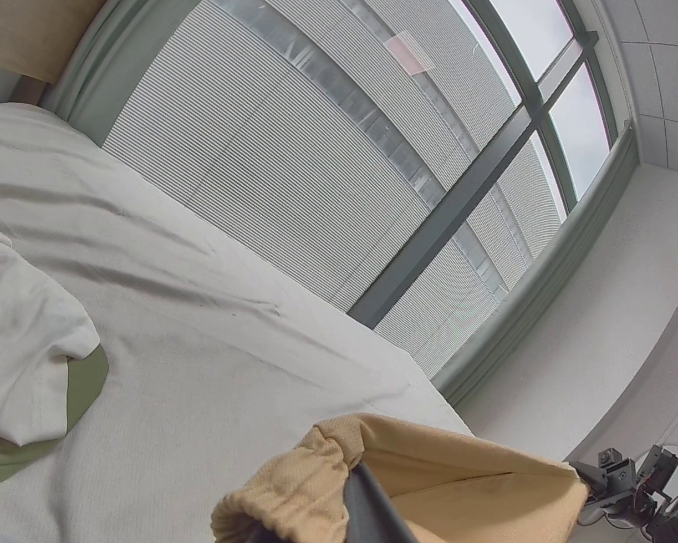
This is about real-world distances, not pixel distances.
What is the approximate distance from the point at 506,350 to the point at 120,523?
2.124m

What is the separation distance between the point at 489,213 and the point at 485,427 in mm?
1376

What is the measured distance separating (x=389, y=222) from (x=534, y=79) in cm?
128.7

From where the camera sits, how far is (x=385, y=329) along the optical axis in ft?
4.810

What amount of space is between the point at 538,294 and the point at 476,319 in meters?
0.478

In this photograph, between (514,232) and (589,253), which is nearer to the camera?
(514,232)

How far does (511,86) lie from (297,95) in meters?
1.234

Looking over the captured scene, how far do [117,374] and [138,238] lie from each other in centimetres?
33.1

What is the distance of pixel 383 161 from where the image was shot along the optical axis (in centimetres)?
126.6

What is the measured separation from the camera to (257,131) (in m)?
1.023

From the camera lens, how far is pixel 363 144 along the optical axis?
1203 millimetres

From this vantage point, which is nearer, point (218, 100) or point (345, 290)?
point (218, 100)

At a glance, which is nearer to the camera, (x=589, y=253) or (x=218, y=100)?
(x=218, y=100)

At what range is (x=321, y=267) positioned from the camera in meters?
1.332

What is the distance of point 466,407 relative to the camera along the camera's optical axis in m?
1.791

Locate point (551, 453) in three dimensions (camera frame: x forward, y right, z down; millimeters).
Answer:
(1296, 1326, 1059)

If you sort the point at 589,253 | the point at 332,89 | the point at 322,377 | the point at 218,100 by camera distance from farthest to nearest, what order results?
1. the point at 589,253
2. the point at 332,89
3. the point at 218,100
4. the point at 322,377

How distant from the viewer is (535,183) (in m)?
1.549

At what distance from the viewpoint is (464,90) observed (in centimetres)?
127.3

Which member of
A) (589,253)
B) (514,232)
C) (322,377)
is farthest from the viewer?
(589,253)

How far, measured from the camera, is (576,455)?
126.4cm

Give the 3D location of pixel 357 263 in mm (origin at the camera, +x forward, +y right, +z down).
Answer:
(1402, 90, -42)

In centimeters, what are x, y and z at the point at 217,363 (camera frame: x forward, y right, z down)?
(33.6, -15.6, 11.4)
